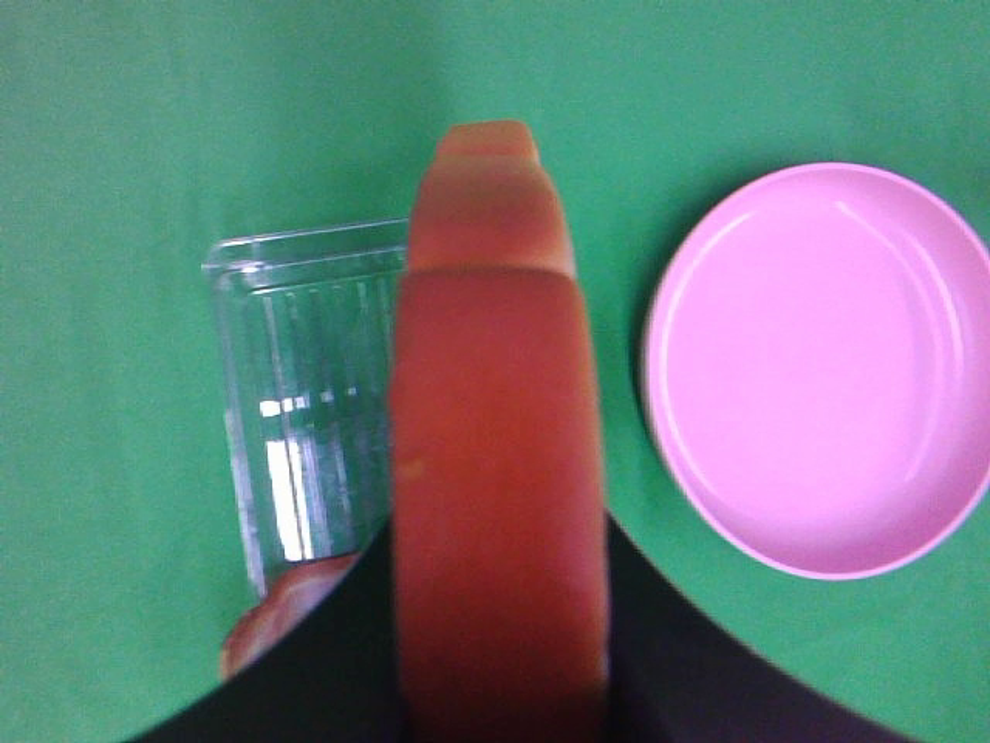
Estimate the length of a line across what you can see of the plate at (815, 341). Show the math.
Physical span ≈ 20.4 cm
Edge pixels: (815, 164), (815, 576)
Span in pixels = 576 − 164 = 412 px
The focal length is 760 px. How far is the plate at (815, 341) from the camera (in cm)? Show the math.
Depth = focal length × physical span ÷ span in pixels = 760 × 20.4 ÷ 412 = 37.6 cm
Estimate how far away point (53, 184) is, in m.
0.34
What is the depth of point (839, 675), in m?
0.42
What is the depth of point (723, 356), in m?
0.40
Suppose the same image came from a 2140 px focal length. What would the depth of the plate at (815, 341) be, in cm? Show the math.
Depth = focal length × physical span ÷ span in pixels = 2140 × 20.4 ÷ 412 = 106.0 cm
